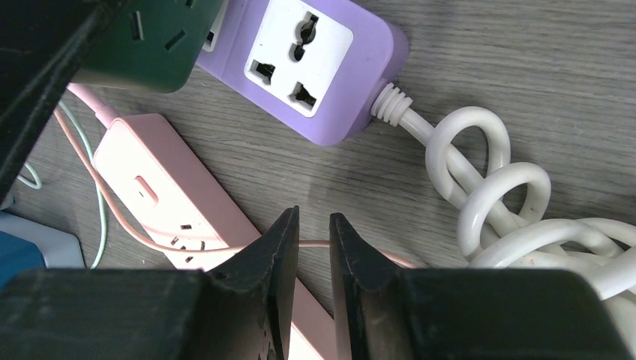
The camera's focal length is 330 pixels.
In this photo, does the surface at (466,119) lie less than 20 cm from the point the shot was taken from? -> yes
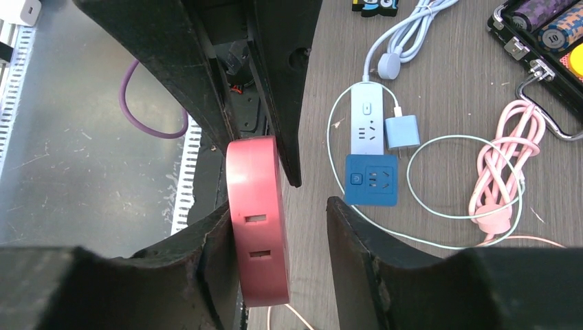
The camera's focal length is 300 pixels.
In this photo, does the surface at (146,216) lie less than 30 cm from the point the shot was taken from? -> no
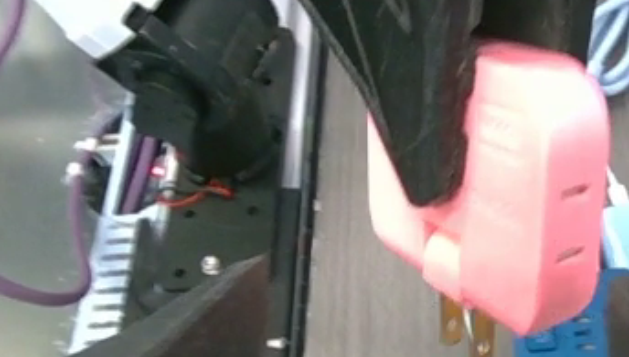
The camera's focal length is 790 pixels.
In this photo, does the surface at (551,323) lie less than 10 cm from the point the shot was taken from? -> no
